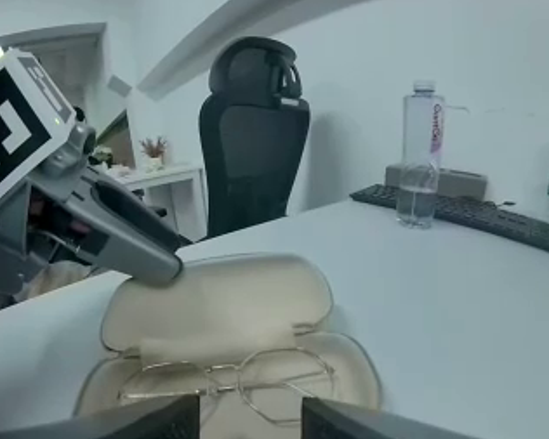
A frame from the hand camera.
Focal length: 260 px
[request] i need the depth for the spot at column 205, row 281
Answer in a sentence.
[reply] The spot at column 205, row 281 has a depth from the camera of 19.3 cm.
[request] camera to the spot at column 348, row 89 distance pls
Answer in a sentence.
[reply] From the viewpoint of this photo, the spot at column 348, row 89 is 83.5 cm away.
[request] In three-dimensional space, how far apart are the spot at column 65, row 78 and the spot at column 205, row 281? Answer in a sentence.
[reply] The direct distance between the spot at column 65, row 78 and the spot at column 205, row 281 works out to 541.9 cm.
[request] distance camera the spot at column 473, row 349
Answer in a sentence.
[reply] Seen from the camera, the spot at column 473, row 349 lies at a depth of 16.1 cm.
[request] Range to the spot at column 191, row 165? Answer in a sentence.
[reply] From the lens, the spot at column 191, row 165 is about 181.1 cm away.
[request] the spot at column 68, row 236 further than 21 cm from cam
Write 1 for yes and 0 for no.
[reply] 0
